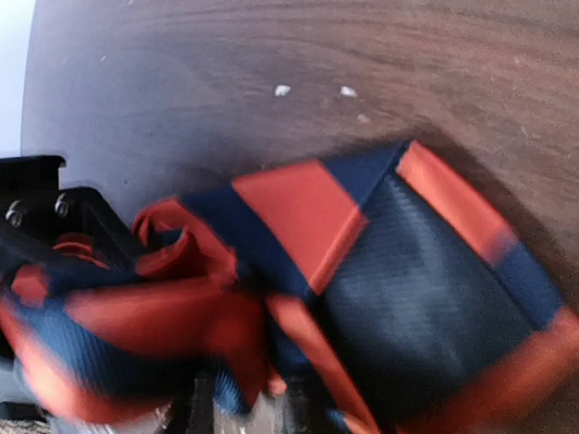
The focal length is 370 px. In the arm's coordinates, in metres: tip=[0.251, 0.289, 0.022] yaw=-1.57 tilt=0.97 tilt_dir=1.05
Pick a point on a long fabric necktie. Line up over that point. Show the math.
Long fabric necktie: pixel (362, 276)
Spot straight below the gripper: (246, 387)
Error right in the picture ~ 0.030 m
Error up in the picture ~ 0.036 m
Picture right, in the arm's axes = (cos(yaw), sin(yaw)) = (cos(-1.57), sin(-1.57)) = (0.001, -1.000)
Picture up, in the arm's axes = (-sin(yaw), cos(yaw)) = (1.000, 0.001)
Move = error right * picture right + error up * picture up = 0.030 * (0.001, -1.000) + 0.036 * (1.000, 0.001) = (0.036, -0.030) m
New position = tip + move = (0.251, 0.289) + (0.036, -0.030) = (0.287, 0.259) m
Distance to move = sqrt(0.036**2 + (-0.030)**2) = 0.047 m
Lined up to begin with (within 0.02 m)? 0.047 >= 0.02, so no
